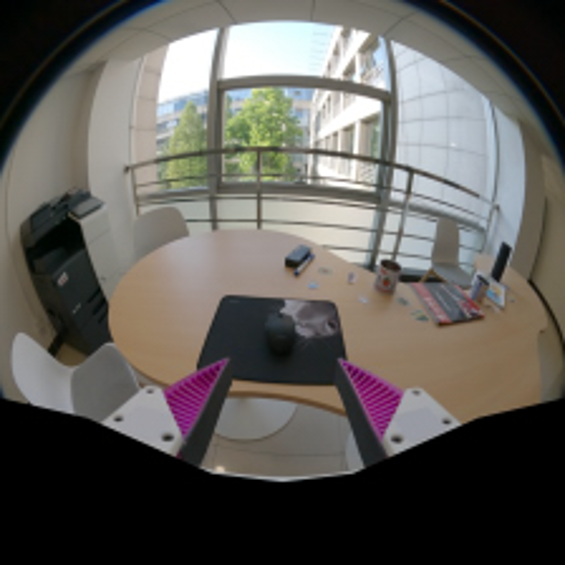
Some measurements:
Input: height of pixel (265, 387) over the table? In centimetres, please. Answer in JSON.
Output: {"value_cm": 0.0}
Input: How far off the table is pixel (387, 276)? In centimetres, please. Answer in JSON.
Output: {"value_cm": 6.0}
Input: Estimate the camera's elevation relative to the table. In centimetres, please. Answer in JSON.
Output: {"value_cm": 36.5}
